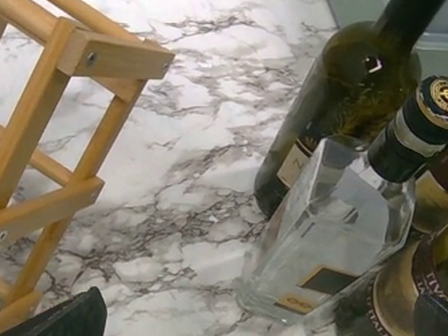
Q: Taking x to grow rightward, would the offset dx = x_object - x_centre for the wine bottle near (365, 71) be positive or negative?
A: Positive
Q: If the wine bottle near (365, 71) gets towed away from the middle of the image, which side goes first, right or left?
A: Right
